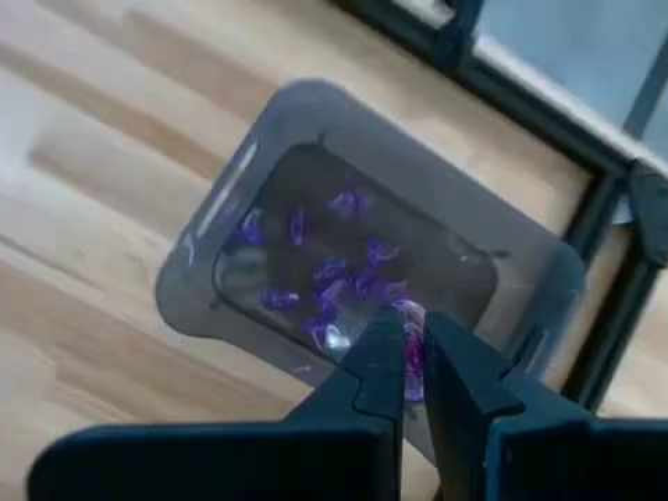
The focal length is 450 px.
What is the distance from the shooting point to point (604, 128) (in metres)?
0.315

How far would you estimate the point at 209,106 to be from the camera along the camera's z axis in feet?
0.975

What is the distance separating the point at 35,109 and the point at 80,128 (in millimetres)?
26

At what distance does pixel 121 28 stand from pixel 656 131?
151.3 cm

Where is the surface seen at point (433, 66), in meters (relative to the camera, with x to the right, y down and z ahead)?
(0.069, -0.128, 0.308)

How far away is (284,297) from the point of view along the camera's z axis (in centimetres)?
30.2

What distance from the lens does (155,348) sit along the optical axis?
0.293 metres

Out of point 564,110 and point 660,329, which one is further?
point 660,329

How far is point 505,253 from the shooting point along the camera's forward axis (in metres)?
0.320

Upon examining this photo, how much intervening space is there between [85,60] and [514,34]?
49.26 inches

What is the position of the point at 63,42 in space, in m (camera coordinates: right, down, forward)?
(-0.162, -0.125, 0.287)

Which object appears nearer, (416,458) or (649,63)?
(416,458)

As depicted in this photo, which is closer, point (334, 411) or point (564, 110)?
point (334, 411)

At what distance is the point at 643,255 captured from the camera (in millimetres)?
314

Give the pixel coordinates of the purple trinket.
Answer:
[409,352]

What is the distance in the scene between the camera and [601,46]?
1266 mm

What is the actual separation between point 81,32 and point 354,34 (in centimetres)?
16.8

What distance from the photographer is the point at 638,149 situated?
1.044 feet
